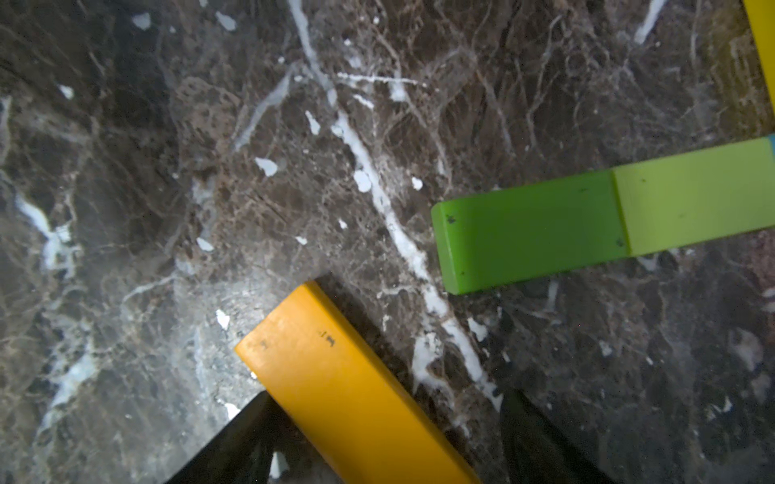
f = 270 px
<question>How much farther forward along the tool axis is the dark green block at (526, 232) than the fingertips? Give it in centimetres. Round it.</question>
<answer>about 2 centimetres</answer>
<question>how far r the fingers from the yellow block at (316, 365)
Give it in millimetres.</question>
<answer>about 29 millimetres</answer>
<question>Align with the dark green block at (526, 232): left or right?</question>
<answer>right</answer>
